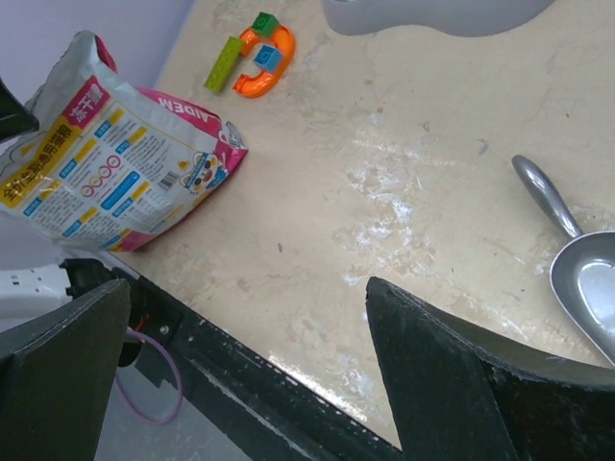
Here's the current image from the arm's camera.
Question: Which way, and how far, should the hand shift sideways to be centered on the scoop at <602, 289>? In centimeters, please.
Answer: right by 31.2

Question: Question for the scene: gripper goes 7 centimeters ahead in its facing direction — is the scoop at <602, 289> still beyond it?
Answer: Yes.

